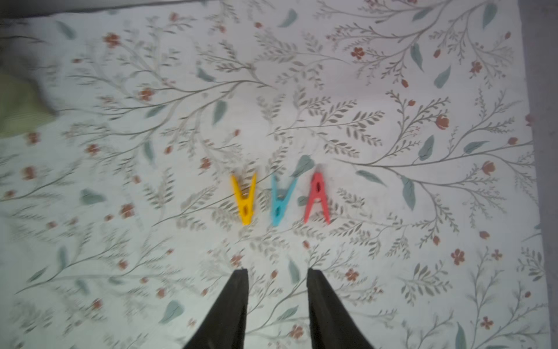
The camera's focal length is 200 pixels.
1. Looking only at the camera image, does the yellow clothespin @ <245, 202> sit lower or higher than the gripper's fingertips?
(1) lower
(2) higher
2
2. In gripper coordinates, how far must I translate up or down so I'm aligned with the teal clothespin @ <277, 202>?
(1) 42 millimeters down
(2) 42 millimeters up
1
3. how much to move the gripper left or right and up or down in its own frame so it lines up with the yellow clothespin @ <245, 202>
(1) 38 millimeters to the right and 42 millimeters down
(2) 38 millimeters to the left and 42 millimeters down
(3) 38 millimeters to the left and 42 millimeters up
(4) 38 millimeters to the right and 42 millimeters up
2
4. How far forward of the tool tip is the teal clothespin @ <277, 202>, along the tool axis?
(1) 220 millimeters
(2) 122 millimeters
2
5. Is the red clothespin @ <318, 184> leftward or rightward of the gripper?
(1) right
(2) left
1
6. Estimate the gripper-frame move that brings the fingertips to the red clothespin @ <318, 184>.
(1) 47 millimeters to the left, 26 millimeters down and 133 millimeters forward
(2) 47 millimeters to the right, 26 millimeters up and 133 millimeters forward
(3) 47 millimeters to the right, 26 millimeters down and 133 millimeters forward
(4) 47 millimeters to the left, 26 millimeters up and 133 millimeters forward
3
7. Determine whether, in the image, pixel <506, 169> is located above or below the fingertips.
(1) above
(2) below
1
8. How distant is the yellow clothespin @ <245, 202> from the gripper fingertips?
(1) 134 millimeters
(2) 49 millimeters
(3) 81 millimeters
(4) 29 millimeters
1
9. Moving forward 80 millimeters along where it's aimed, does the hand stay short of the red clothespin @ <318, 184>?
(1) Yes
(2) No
1
